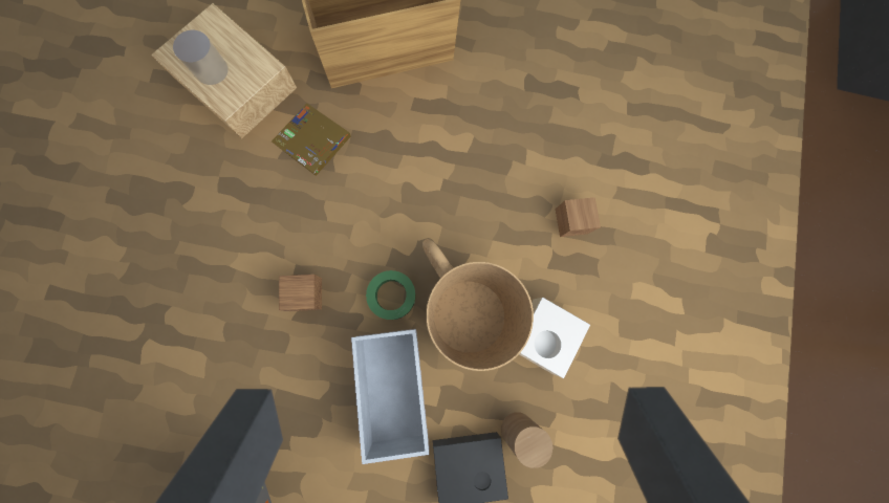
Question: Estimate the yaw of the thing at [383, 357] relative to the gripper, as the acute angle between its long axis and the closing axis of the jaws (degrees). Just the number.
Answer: 83

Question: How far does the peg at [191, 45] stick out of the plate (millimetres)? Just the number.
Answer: 38

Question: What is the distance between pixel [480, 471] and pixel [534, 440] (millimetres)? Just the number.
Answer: 70

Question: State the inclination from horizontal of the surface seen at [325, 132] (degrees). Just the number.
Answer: 9

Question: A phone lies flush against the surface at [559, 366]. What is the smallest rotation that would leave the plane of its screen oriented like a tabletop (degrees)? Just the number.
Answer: 1

